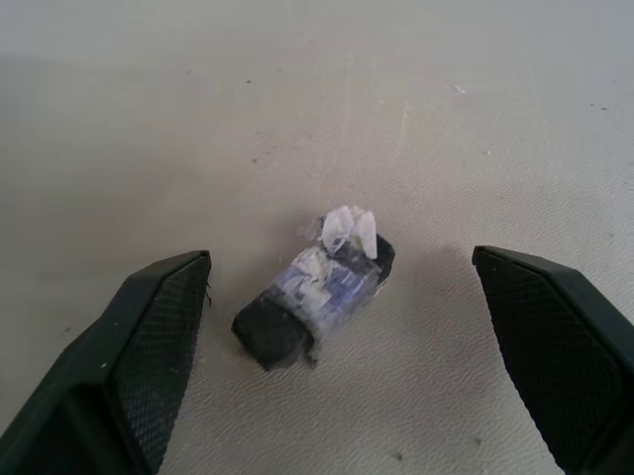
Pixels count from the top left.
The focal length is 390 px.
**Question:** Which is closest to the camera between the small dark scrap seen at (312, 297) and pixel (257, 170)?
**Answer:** The small dark scrap seen at (312, 297)

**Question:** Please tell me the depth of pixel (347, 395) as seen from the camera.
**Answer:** 89 mm

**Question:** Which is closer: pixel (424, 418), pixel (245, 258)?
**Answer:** Pixel (424, 418)

